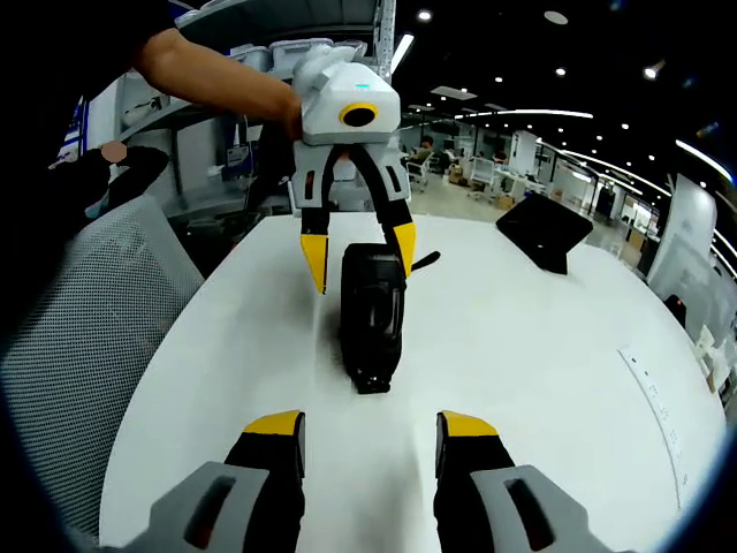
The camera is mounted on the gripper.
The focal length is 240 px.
Q: Distance of the tape measure at [372, 307] from the lens (metres)? Reply in plain English.
A: It's about 0.16 metres away.
Q: distance camera point [303, 151]
I need it in metres. Reply in plain English.
A: I'd say 0.18 metres.
Q: What's the z-distance of point [488, 335] from the camera (metres)? Reply in plain English.
A: Maybe 0.23 metres.
Q: How far away from the viewer does point [506, 194] sit (metres)? Reply in plain English.
A: Somewhere near 3.76 metres.
Q: Estimate the camera's range to point [529, 172]. I need it in metres. Reply in plain English.
A: Depth: 4.08 metres.
Q: Distance of point [420, 122] from camera < 6.8 metres?
A: Yes.
